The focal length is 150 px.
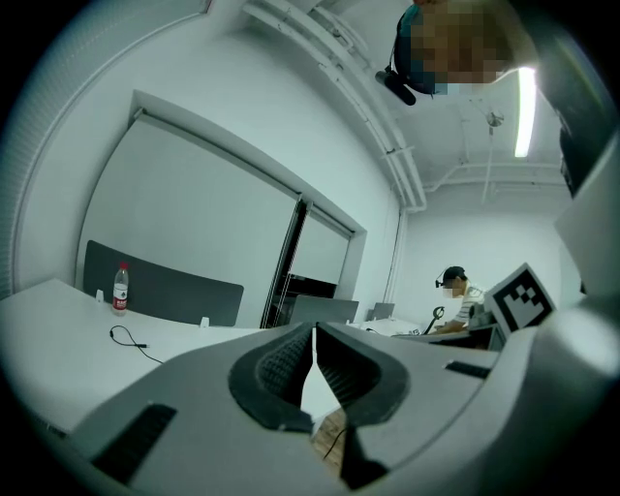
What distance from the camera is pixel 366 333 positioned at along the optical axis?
81 mm

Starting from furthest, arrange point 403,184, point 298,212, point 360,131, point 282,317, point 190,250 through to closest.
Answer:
point 403,184
point 360,131
point 298,212
point 282,317
point 190,250

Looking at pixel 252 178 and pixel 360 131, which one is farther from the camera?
pixel 360 131

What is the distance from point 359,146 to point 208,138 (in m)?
1.502

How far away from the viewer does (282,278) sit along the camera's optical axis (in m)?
1.137

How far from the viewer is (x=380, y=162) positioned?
67.73 inches

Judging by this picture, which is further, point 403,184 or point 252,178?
point 403,184

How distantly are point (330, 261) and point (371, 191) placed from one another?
974mm

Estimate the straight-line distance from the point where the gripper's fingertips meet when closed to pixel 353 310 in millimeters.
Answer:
1393

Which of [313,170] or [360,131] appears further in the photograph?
[360,131]

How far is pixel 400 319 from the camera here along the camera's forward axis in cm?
209.5

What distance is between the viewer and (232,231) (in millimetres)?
822

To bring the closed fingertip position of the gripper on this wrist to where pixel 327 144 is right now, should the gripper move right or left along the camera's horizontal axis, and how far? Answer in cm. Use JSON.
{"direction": "right", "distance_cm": 13.7}

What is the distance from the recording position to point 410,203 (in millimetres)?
2319

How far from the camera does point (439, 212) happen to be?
2.116 metres

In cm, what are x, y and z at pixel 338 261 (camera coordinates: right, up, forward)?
(29.8, -13.7, 155.7)

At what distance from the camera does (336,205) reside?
1.198 meters

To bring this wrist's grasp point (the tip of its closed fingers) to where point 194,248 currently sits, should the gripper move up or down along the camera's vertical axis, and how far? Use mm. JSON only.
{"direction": "up", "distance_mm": 53}

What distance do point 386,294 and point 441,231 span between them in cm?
150.6

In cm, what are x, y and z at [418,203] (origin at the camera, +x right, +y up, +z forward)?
(196.3, 81.4, 224.2)

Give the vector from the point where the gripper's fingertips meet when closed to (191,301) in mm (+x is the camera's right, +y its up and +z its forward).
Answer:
(-563, -194, 432)

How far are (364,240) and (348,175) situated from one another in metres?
0.701

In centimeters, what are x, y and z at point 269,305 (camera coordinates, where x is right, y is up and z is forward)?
(-30.4, -42.2, 101.1)

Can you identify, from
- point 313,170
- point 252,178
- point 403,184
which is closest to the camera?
point 252,178

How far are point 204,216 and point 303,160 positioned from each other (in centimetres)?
74.9

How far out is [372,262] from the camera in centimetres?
167.1

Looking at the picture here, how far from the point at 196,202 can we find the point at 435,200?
3.434 m
